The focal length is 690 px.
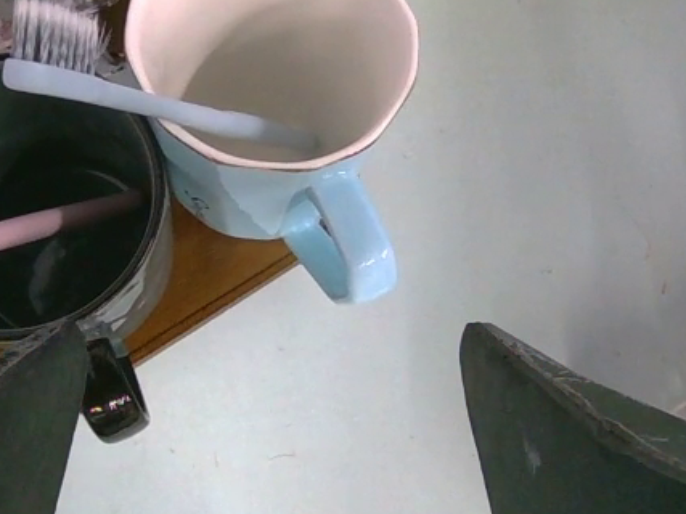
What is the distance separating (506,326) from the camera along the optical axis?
334 millimetres

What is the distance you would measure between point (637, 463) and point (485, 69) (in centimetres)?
31.2

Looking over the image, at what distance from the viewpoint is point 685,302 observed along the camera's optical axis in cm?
35.2

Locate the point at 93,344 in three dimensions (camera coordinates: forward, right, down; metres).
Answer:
(0.200, -0.074, 0.026)

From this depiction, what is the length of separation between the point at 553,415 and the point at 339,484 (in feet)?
0.708

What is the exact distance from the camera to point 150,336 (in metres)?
0.280

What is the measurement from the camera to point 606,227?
0.355m

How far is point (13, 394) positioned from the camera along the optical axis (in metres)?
0.106

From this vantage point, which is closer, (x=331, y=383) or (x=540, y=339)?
(x=331, y=383)

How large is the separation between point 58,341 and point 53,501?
0.099ft

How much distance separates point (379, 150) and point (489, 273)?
80 millimetres

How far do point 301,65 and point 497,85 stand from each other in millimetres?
148

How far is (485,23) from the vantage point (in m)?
0.372

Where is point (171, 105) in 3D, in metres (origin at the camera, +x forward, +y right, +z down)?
(0.176, -0.045, -0.039)

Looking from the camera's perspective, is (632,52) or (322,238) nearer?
(322,238)

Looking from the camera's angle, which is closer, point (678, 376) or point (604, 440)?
point (604, 440)

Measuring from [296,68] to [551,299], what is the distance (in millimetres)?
171

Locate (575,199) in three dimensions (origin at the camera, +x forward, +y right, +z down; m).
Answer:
(0.356, 0.115, -0.028)

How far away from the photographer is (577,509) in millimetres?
96

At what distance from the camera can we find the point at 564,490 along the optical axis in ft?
0.328

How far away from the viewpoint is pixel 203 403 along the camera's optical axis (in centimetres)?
30.1

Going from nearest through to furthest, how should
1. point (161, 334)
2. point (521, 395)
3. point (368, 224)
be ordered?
point (521, 395), point (368, 224), point (161, 334)

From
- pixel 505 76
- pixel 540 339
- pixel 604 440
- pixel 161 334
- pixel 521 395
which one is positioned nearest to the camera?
pixel 604 440
